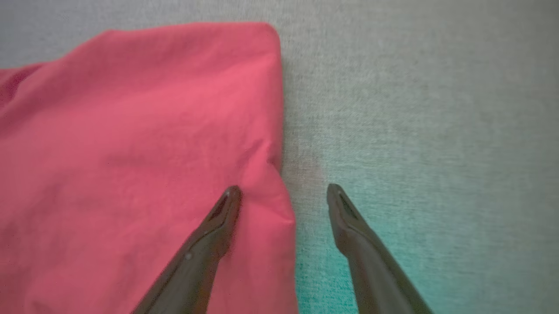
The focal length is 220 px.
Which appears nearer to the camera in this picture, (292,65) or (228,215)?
(228,215)

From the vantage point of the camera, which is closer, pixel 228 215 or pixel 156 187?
pixel 228 215

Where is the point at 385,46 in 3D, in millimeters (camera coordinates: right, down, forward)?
(66, -79, 131)

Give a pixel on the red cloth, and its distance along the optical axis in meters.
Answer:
(131, 131), 0.114 meters

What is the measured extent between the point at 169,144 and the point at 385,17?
157 mm

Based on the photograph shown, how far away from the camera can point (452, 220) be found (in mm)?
107

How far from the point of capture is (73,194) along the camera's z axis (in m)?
0.110

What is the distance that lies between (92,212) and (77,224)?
0.034 ft

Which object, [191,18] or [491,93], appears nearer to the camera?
[491,93]

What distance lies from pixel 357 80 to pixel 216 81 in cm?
8.1

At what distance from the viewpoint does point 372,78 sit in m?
0.126

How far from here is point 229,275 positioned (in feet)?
0.328

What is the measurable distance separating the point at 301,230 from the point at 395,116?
0.270 ft

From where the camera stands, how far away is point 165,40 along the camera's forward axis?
0.113 metres

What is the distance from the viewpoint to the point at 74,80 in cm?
11.7

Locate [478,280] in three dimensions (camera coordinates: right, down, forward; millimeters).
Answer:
(99, 52, 101)

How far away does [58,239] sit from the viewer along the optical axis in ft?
0.355

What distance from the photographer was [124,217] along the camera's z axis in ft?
0.361
